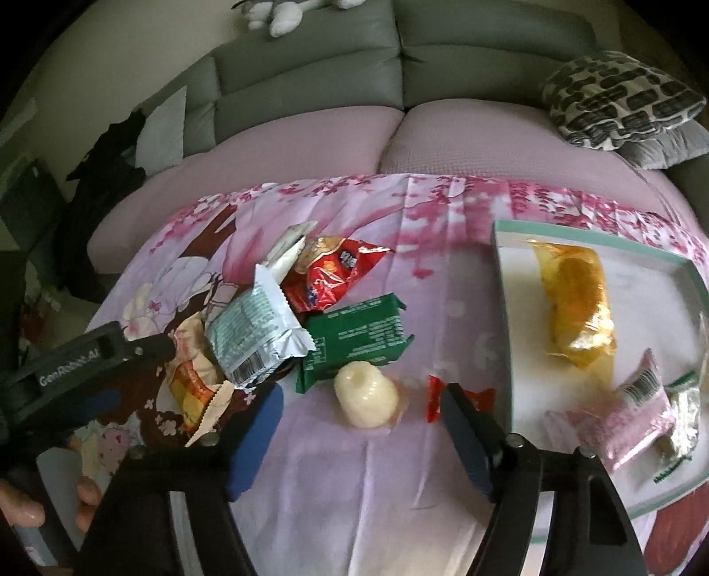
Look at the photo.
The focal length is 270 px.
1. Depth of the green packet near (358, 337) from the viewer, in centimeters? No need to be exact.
17 cm or so.
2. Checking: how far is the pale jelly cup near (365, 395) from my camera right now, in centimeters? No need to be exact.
I'd estimate 14 cm.
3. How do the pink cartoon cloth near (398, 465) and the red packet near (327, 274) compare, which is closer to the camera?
It looks like the pink cartoon cloth is nearer.
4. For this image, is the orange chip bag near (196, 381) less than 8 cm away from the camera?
no
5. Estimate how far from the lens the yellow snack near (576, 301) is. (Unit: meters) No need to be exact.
The camera is 0.13 m from the yellow snack near (576, 301).
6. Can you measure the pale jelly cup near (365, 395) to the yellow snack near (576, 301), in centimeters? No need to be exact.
roughly 14 cm
